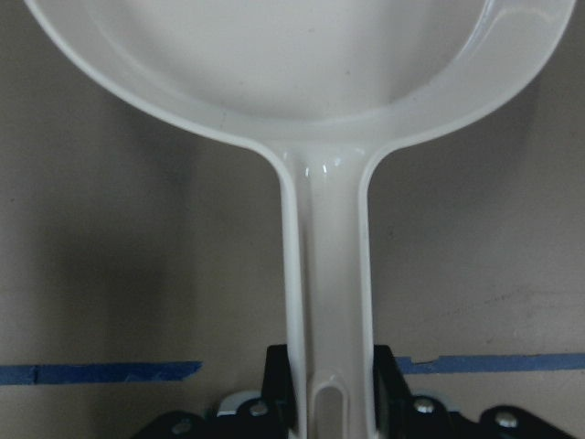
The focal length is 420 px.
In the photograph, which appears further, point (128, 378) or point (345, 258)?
point (128, 378)

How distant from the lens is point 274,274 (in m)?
0.213

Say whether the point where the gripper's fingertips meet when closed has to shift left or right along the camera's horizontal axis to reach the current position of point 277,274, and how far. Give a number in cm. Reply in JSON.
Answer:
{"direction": "left", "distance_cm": 2.1}

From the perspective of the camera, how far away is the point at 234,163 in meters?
0.203

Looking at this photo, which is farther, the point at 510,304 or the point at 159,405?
the point at 510,304

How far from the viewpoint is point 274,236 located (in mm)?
211

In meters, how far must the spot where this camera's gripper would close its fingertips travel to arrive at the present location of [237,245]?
0.078

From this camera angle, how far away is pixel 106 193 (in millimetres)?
197

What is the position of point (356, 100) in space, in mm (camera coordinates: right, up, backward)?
(29, 58, -203)

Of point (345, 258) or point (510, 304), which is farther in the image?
point (510, 304)

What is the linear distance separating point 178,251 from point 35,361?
0.086 metres

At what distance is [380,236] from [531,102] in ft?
0.348

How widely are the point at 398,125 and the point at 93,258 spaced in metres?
0.151

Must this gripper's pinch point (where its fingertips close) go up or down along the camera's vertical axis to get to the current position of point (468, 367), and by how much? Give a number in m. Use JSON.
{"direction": "down", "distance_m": 0.024}

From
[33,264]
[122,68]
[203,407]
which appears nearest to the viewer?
[122,68]

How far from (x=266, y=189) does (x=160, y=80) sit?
0.068m

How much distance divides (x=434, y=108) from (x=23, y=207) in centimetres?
18.8

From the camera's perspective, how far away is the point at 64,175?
0.634 feet

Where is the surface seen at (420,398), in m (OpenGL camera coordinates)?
(0.034, -0.048, -0.116)

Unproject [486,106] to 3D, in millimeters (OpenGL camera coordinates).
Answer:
(71, 42, -156)

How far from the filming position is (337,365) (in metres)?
0.147

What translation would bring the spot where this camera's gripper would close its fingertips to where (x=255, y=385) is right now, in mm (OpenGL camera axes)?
(-33, -28, -59)

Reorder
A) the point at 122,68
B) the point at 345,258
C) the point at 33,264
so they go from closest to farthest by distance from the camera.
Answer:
1. the point at 345,258
2. the point at 122,68
3. the point at 33,264

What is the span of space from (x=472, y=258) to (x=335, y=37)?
134 mm

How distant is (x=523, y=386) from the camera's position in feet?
0.798

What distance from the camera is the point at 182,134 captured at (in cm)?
19.8

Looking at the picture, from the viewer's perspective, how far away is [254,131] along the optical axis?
18.6 cm
